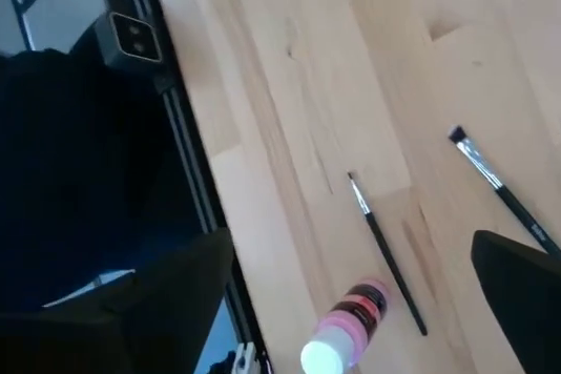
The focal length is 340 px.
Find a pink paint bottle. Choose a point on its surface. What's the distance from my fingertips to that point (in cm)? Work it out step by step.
Where the fingertips would meet: pixel (357, 244), depth ≈ 10.9 cm
Pink paint bottle: pixel (333, 350), depth ≈ 19.1 cm
Ahead = object depth − fingertip depth = 19.1 − 10.9 = 8.2 cm
Right of the fingertips ≈ -0.5 cm
Down from the fingertips ≈ 7.4 cm
Distance = √(ahead² + right² + down²) = √(8.2² + (-0.5)² + 7.4²) = 11.1 cm
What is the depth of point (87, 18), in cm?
164.2
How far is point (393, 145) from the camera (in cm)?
26.6
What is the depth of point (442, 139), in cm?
25.1
